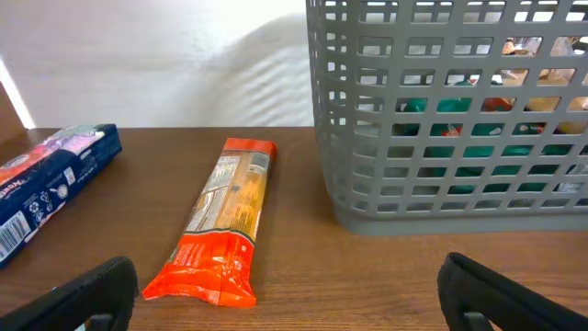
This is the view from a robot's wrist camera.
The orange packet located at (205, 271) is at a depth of 10.4 inches.
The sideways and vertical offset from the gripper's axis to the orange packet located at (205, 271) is 3.1 inches left and 5.0 inches down.
